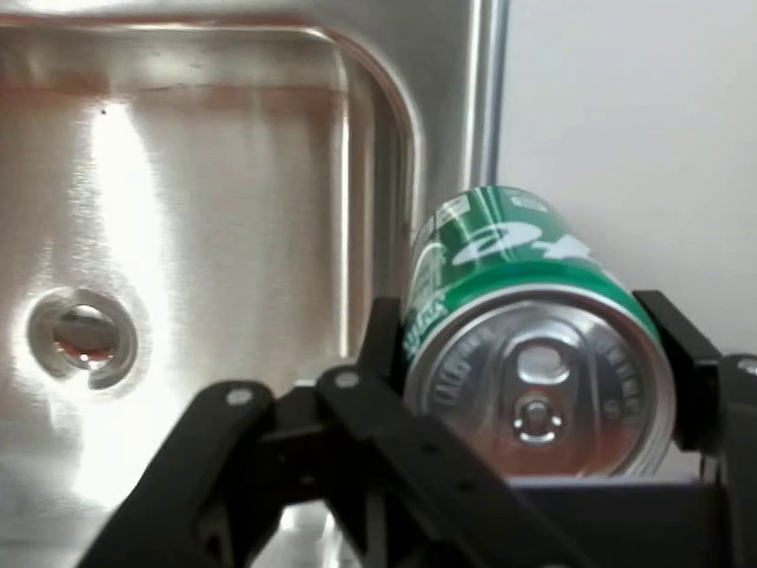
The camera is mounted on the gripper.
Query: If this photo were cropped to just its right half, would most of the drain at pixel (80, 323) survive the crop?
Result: No
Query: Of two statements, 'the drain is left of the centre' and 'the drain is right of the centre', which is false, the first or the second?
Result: The second
